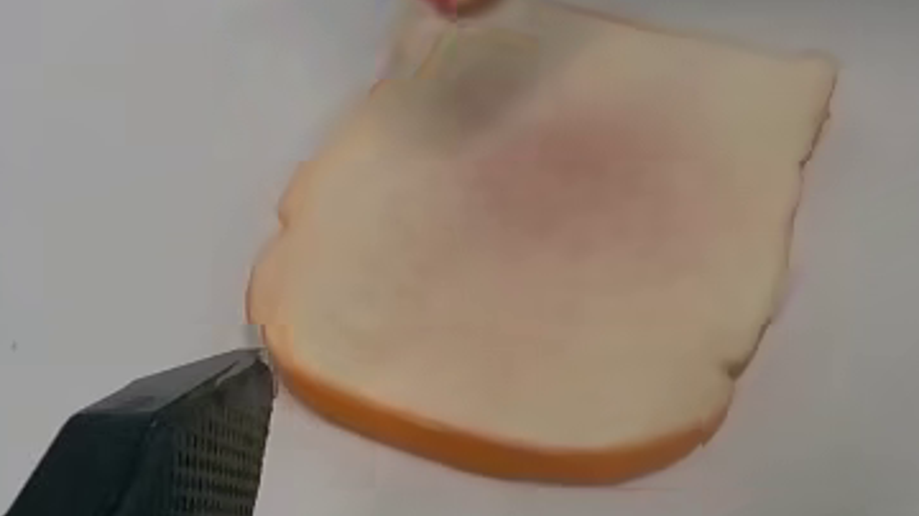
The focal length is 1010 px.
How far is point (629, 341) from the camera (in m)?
0.186
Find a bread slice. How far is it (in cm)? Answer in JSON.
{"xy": [519, 282], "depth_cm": 19.5}
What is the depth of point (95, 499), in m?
0.067
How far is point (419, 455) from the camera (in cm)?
17.9
